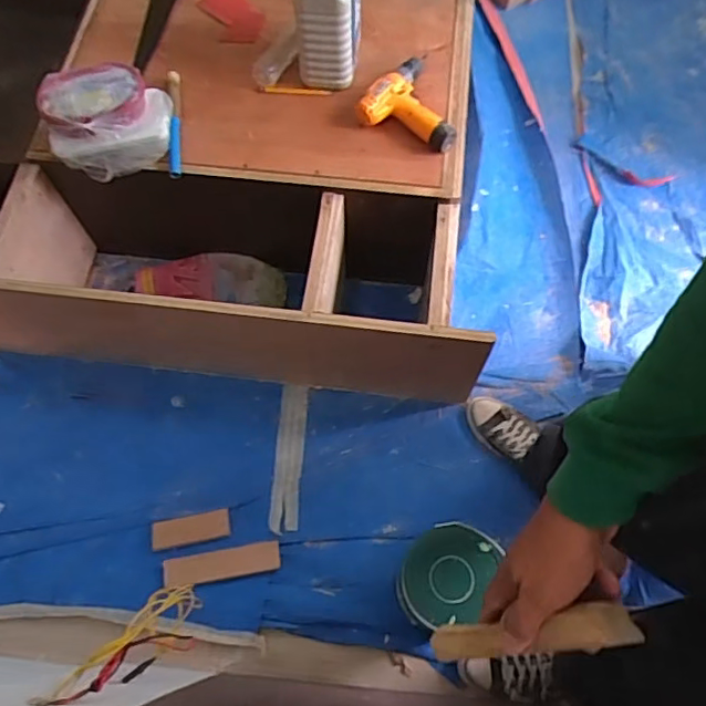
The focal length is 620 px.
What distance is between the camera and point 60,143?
111.6 cm

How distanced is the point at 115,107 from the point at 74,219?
1.024 feet

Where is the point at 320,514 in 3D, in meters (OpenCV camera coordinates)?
(-0.066, 0.325, 1.245)

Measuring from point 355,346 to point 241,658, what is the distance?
60.9cm

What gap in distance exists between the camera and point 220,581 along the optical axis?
3.836ft

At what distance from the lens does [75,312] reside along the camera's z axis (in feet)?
3.73

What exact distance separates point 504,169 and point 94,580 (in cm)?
131.0

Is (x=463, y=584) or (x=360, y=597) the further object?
(x=360, y=597)

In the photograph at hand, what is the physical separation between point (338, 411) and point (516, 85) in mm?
1029

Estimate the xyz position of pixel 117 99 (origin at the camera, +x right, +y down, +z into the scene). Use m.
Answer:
(-0.418, -0.452, 1.097)

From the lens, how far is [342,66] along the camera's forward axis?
4.408 feet

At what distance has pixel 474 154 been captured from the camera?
5.073 feet

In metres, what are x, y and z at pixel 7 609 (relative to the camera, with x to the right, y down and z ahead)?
(-0.638, 0.473, 1.138)

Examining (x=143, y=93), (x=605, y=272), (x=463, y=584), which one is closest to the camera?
(x=463, y=584)

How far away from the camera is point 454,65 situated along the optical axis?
1.31 metres

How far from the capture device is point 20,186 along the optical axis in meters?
1.17

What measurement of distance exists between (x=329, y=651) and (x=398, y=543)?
9.30 inches

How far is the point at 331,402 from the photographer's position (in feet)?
4.42

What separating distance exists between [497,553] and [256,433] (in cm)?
55.0

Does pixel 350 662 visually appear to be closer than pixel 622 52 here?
Yes

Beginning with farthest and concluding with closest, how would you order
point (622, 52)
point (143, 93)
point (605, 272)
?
point (622, 52)
point (605, 272)
point (143, 93)

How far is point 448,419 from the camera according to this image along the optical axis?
52.77 inches

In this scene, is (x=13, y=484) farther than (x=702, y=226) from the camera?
No
